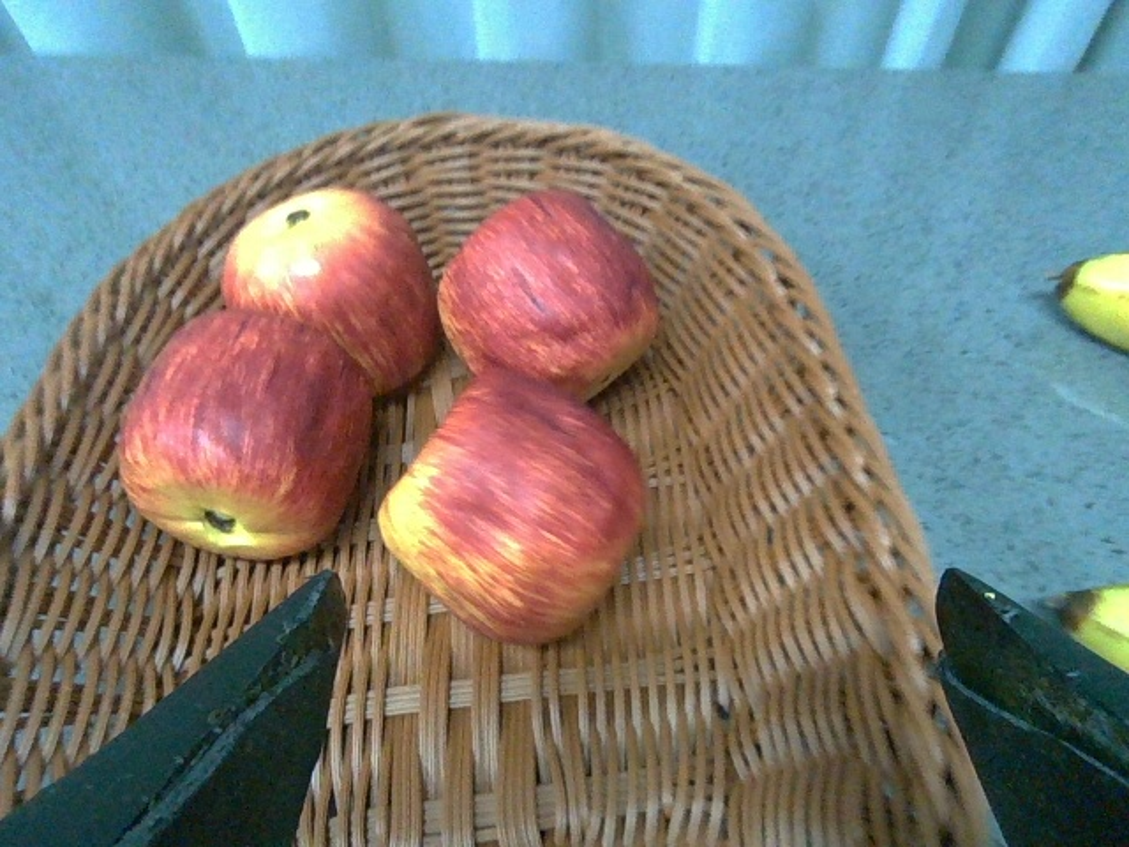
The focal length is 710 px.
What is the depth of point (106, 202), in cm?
37.3
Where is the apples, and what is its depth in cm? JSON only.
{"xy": [519, 505], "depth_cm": 17.2}
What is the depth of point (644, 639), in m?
0.210
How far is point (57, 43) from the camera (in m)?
0.481
